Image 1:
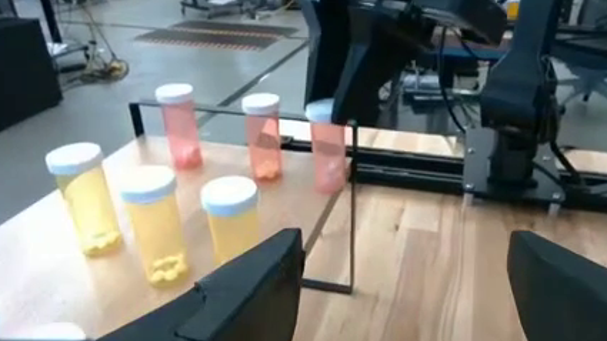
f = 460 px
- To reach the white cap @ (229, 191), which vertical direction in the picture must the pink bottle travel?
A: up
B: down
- B: down
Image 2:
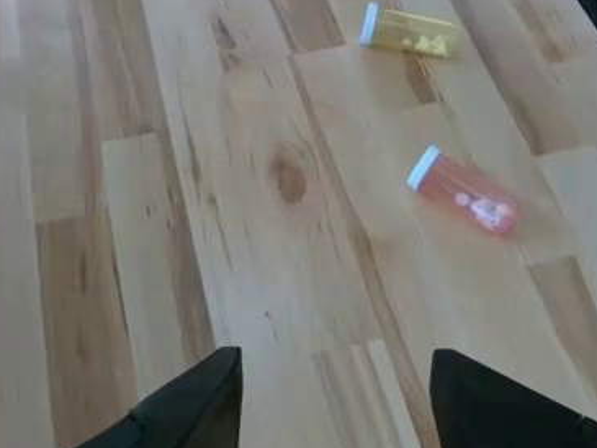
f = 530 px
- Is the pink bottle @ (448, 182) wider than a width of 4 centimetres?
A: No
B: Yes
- A: No
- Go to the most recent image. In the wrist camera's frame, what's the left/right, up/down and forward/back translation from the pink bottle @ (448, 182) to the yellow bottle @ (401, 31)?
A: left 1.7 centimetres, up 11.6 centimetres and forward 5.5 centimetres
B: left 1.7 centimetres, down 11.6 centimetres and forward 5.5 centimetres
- A: left 1.7 centimetres, up 11.6 centimetres and forward 5.5 centimetres
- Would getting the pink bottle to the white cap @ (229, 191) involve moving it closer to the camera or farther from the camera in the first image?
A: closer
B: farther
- A: closer
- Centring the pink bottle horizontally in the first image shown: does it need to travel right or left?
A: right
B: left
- A: right
